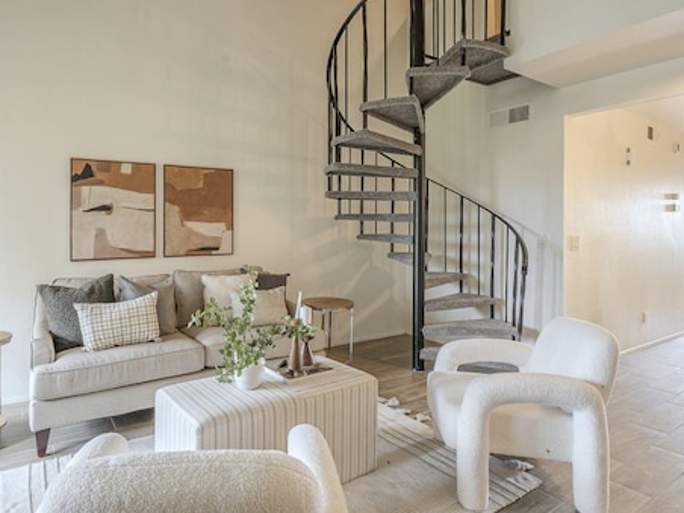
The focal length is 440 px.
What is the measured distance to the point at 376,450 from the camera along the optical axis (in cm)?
233

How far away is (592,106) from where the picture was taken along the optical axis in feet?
13.1

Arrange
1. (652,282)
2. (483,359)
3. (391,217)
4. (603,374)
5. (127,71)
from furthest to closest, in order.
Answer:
(652,282) > (391,217) > (127,71) > (483,359) > (603,374)

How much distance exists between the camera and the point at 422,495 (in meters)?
2.12

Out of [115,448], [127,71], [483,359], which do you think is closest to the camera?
[115,448]

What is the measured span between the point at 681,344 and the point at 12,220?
6.66 meters

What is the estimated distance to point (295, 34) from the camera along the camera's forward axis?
4402 millimetres

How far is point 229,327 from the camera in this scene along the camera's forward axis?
82.4 inches

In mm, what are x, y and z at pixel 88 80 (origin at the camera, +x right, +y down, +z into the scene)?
(-1992, -1376, 3220)

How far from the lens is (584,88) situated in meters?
4.02

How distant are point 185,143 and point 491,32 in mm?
3745

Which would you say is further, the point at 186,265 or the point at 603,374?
the point at 186,265

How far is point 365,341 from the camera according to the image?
4.98m

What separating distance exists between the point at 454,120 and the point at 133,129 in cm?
353

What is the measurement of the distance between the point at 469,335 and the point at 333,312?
1.40 metres

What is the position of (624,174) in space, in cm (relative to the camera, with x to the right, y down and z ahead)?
(293, -87, 483)

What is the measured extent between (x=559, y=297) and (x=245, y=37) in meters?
3.82

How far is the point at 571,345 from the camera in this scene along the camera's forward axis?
90.9 inches

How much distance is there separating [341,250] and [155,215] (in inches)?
79.9

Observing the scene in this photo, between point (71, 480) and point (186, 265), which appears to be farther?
point (186, 265)

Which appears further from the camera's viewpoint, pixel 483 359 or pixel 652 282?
pixel 652 282

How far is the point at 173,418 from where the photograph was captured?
6.44ft

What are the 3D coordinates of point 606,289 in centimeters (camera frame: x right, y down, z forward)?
(261, 33, 462)
